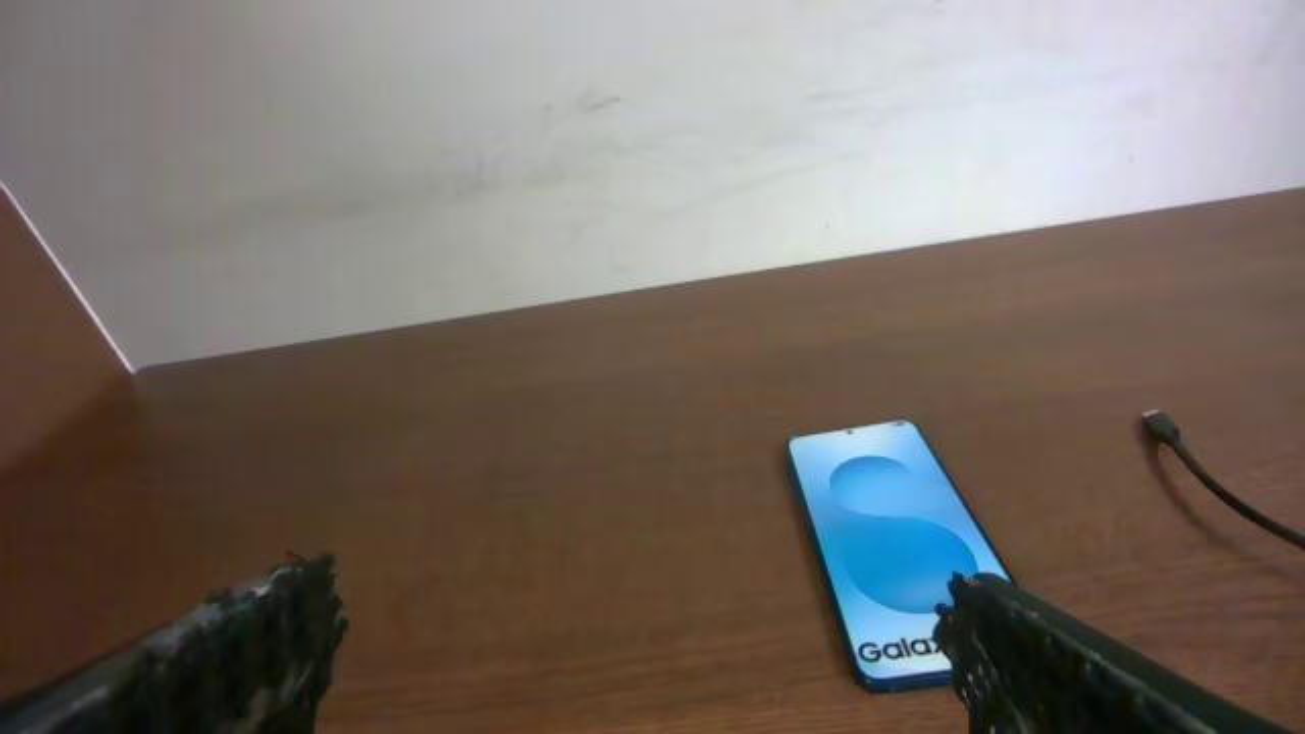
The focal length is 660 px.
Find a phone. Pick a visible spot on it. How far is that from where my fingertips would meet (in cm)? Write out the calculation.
Where the fingertips would meet: pixel (646, 602), depth ≈ 9.5 cm
Phone: pixel (900, 533), depth ≈ 30.9 cm
Forward = object depth - fingertip depth = 30.9 - 9.5 = 21.4 cm
Right of the fingertips ≈ 11.7 cm
Down from the fingertips ≈ 4.4 cm
Straight-line distance = √(forward² + right² + down²) = √(21.4² + 11.7² + 4.4²) = 24.8 cm
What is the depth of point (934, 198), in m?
0.591
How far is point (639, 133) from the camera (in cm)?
56.2
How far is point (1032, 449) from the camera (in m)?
0.355
